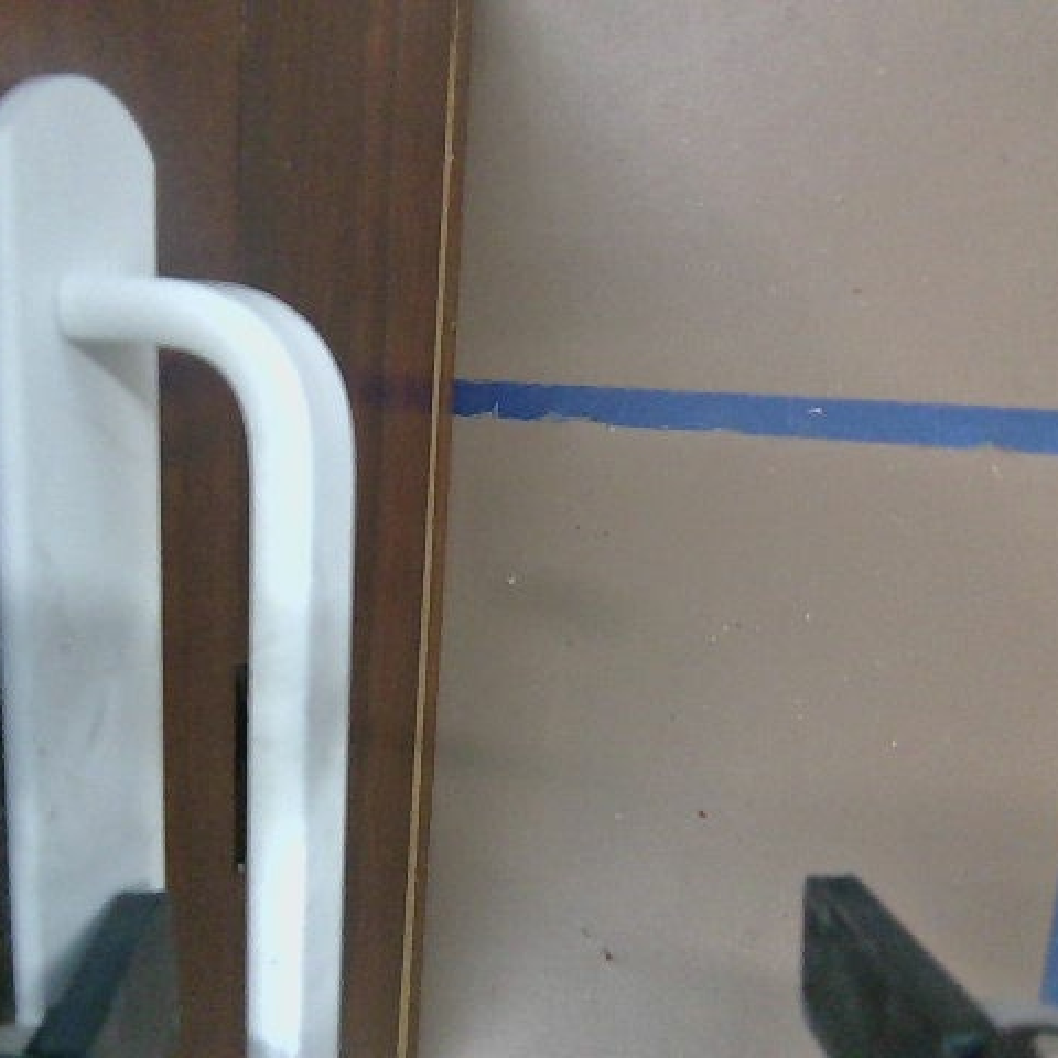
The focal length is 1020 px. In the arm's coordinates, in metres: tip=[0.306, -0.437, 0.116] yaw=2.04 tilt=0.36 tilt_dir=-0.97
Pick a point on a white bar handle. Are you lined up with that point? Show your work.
White bar handle: at (296, 664)
Spot straight below the gripper: (610, 690)
Gap right in the picture ≈ -0.008 m
Gap up in the picture ≈ 0.050 m
Picture right, in the arm's axes = (cos(yaw), sin(yaw)) = (cos(2.04), sin(2.04)) = (-0.452, 0.892)
Picture up, in the arm's axes = (-sin(yaw), cos(yaw)) = (-0.892, -0.452)
Move = gap right × picture right + gap up × picture up = -0.008 × (-0.452, 0.892) + 0.050 × (-0.892, -0.452) = (-0.041, -0.030) m
New position = tip + move = (0.306, -0.437) + (-0.041, -0.030) = (0.265, -0.467) m
Distance to move = √((-0.041)² + (-0.030)²) = 0.051 m
Lined up (within 0.02 m)? 0.051 ≥ 0.02, so no
